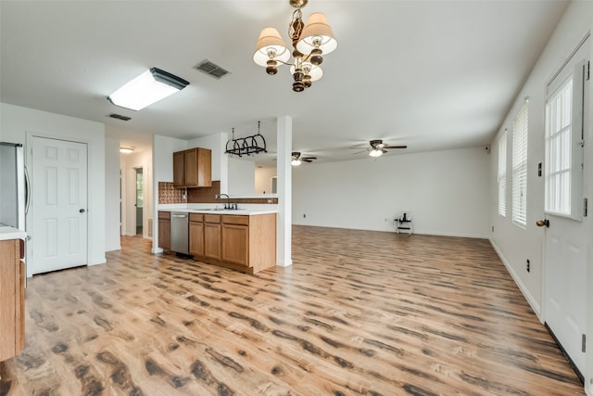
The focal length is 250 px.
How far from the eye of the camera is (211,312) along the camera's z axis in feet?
7.96

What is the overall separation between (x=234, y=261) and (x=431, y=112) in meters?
3.86

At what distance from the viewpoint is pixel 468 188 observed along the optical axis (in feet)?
23.1

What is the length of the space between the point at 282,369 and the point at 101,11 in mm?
2763

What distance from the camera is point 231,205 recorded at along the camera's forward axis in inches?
190

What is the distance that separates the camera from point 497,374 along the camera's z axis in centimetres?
160

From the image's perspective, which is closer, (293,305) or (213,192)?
(293,305)

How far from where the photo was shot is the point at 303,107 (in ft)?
12.3

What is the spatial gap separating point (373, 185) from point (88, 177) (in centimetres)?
746

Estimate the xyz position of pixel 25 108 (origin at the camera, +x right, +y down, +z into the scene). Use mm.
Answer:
(-3958, -1312, 3688)

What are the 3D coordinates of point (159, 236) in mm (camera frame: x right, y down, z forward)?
(-2784, 774, 5145)

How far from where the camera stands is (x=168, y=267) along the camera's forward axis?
404 cm

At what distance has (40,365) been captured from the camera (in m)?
1.68

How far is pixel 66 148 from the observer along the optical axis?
4082 millimetres

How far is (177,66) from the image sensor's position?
2.55 m

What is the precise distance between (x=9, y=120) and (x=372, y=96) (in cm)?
508

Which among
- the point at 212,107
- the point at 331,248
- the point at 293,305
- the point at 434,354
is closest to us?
the point at 434,354

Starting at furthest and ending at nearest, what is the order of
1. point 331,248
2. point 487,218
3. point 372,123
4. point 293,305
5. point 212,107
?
point 487,218
point 331,248
point 372,123
point 212,107
point 293,305

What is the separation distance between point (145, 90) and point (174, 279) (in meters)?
2.41

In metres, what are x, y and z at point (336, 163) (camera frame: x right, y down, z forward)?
(1.49, -1.27, 9.32)

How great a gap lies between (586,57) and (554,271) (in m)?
1.53

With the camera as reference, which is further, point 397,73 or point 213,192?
point 213,192

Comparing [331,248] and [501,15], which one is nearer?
[501,15]
